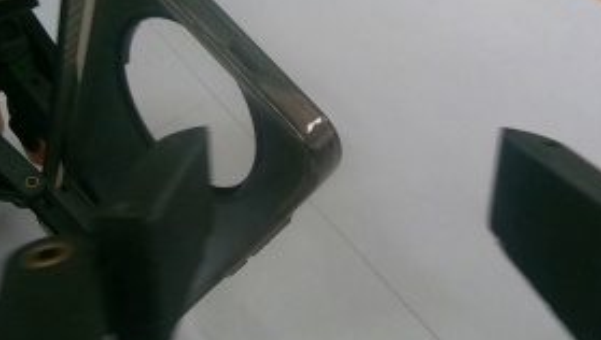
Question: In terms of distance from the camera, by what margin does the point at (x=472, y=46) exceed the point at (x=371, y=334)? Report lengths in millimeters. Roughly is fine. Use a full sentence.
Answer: The depth of the point at (x=472, y=46) minus the depth of the point at (x=371, y=334) comes out to 114mm.

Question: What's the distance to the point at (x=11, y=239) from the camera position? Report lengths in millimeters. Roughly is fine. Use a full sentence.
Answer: From the lens, the point at (x=11, y=239) is about 293mm away.

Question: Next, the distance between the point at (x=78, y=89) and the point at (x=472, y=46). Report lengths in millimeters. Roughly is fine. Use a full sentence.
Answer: The direct distance between the point at (x=78, y=89) and the point at (x=472, y=46) works out to 296mm.

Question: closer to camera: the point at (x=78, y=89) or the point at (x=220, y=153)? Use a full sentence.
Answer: Looking at the point at (x=78, y=89) and the point at (x=220, y=153), the camera sits closer to the point at (x=78, y=89).

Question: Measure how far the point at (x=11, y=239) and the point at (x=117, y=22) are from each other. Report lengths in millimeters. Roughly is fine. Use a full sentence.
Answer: The 3D distance between the point at (x=11, y=239) and the point at (x=117, y=22) comes to 221mm.

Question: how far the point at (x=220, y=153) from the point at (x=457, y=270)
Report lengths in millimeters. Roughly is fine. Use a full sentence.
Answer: In the real scene, the point at (x=220, y=153) and the point at (x=457, y=270) are separated by 165mm, point to point.

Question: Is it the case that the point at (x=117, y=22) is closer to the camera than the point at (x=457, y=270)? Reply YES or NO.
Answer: YES

